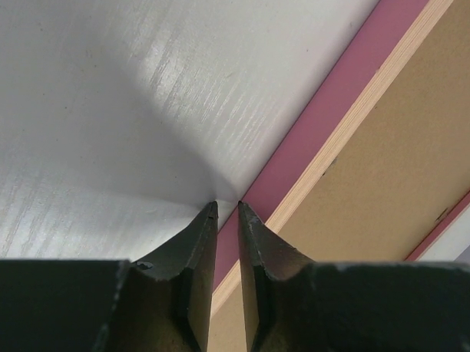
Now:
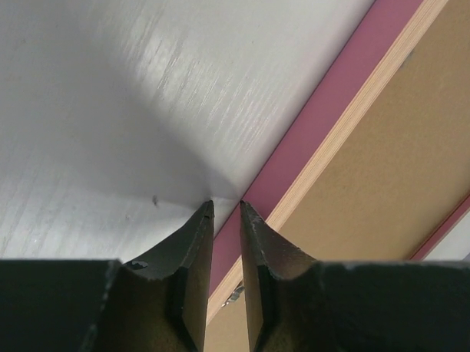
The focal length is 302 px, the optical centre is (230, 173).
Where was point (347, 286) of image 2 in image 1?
on the gripper
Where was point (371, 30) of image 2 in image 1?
[289, 154]
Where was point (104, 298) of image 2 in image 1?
on the gripper
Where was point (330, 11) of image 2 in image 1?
[250, 144]
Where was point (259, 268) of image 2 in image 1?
on the gripper
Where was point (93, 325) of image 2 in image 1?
on the gripper
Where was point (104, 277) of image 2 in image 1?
on the gripper
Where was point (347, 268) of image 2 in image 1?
on the gripper
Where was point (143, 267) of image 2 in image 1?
on the gripper
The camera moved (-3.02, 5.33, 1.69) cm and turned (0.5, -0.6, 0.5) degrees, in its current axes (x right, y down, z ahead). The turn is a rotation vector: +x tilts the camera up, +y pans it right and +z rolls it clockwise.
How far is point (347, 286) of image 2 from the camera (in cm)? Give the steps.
Same point in image 1: it moves with the camera, so can't triangulate
Depth ≈ 3.2 cm
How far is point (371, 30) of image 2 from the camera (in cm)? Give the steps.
Same point in image 1: (289, 154)
Lens distortion: small
With the camera's turn undone = (289, 154) rotated by (-0.5, 0.6, -0.5) degrees = (292, 156)
Shift in y = 156 − 30 = 126 px
Pixels from centre = 156 − 173 = -17 px
Depth = (focal length × move down − pixels from centre × move ahead) / shift = (302 × 5.33 − (-17) × 1.69) / 126 = (1609.66 − (-28.73)) / 126 = 1638.39 / 126 = 13.0 cm
